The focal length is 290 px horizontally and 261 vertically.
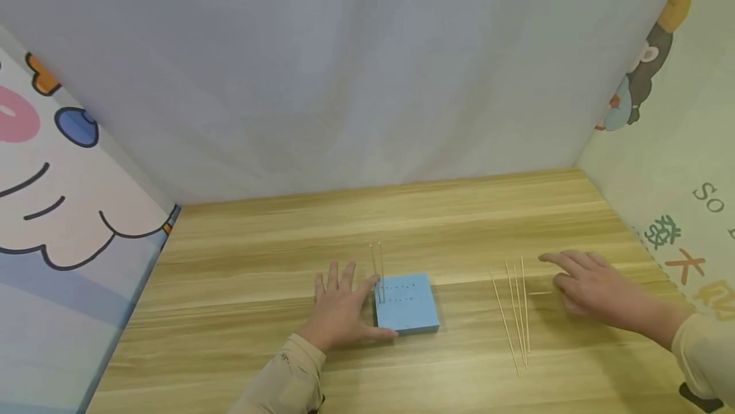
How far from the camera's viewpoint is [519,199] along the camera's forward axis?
0.660 metres

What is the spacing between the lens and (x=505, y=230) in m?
0.617

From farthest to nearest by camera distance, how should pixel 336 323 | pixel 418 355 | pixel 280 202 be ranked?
pixel 280 202 → pixel 418 355 → pixel 336 323

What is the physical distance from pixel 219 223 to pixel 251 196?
0.332 ft

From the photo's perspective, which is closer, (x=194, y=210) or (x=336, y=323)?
(x=336, y=323)

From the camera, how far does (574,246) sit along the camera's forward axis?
1.930 feet

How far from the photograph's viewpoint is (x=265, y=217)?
2.229 feet

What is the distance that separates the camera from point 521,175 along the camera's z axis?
715mm

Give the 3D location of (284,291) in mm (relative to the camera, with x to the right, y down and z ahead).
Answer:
(-170, 177, 563)

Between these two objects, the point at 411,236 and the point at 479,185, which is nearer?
the point at 411,236

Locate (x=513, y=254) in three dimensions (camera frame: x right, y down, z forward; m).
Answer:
(0.282, 0.102, 0.587)

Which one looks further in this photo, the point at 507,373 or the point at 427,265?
the point at 427,265

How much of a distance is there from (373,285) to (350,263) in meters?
0.067

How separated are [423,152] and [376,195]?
0.157 m

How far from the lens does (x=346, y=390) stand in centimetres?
45.1

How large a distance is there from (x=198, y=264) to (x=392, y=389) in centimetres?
45.9

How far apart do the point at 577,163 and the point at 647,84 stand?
8.84 inches

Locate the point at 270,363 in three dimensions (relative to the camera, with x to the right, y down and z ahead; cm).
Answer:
(-12.4, 20.9, 35.6)

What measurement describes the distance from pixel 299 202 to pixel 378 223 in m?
0.207

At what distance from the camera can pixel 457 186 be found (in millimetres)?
697

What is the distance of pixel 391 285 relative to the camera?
1.682 feet

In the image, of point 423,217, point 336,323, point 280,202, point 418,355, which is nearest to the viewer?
point 336,323

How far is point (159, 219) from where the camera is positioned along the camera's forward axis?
675 mm
